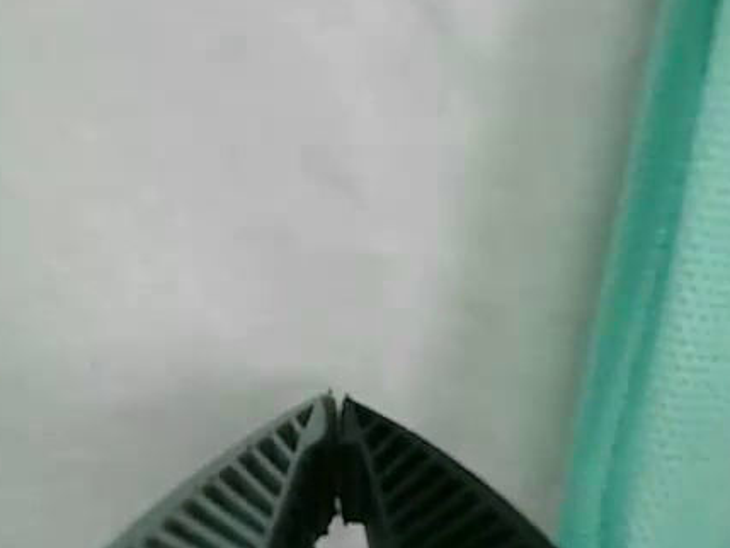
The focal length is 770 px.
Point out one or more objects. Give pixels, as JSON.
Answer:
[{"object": "pouch", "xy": [691, 296]}]

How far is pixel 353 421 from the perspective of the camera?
0.119 meters

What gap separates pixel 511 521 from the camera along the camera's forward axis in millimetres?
97

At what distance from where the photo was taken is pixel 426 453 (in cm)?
11.0

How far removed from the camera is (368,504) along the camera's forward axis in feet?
0.352

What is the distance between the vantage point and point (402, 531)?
96 mm

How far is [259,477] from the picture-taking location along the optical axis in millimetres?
106
